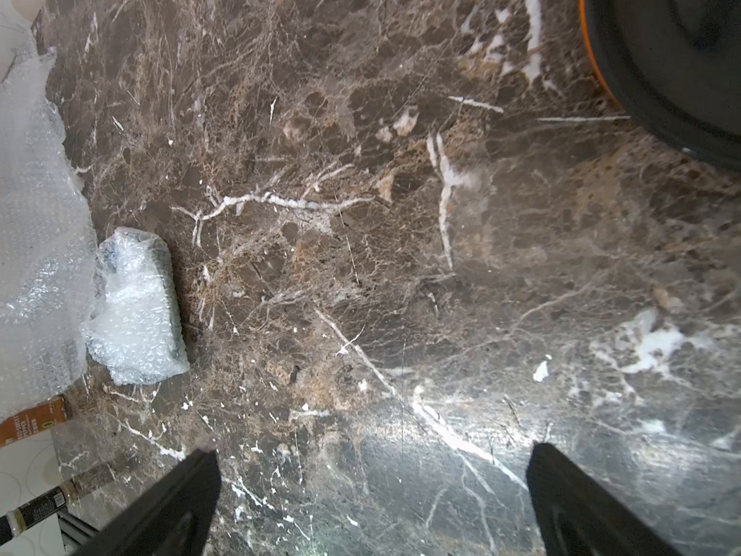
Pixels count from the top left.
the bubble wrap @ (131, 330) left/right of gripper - left
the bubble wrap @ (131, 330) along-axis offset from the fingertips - 7.6 inches
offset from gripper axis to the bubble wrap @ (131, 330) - left: 9.2 inches / down: 3.6 inches
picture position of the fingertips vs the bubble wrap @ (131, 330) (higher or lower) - lower
